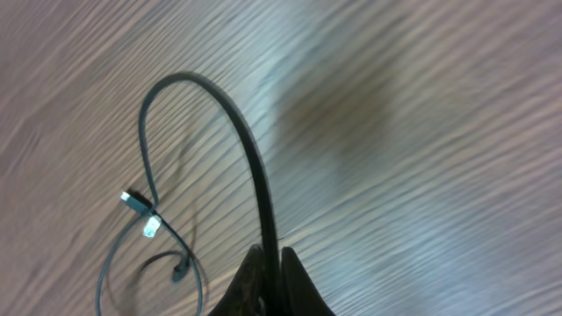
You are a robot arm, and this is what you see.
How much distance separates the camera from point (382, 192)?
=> 23.4cm
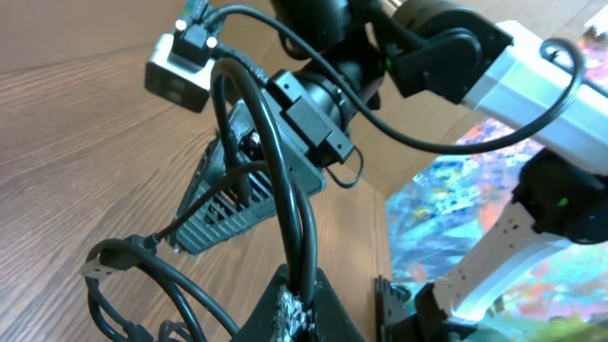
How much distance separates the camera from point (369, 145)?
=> 96.9cm
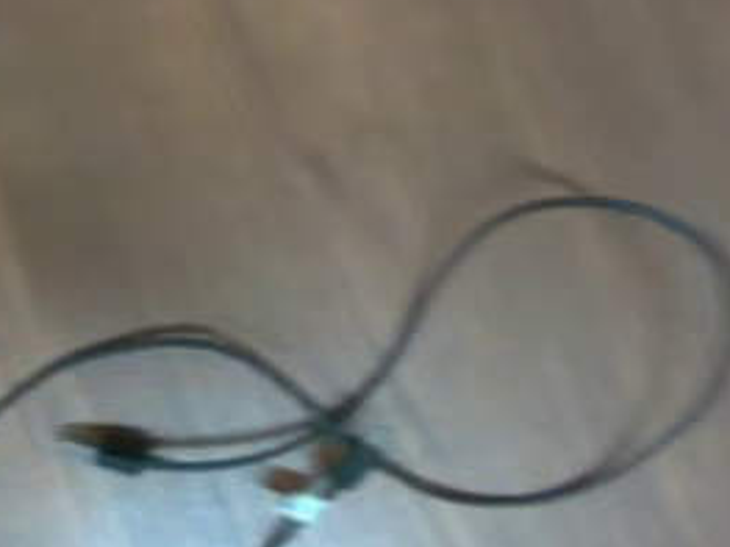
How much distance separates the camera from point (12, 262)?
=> 31.4cm
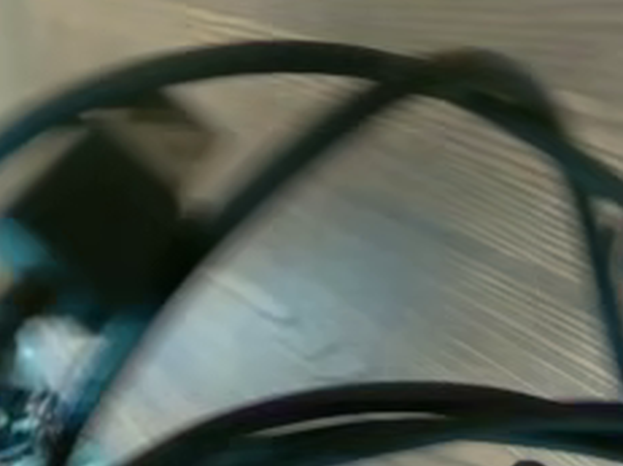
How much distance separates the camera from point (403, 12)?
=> 40.7cm
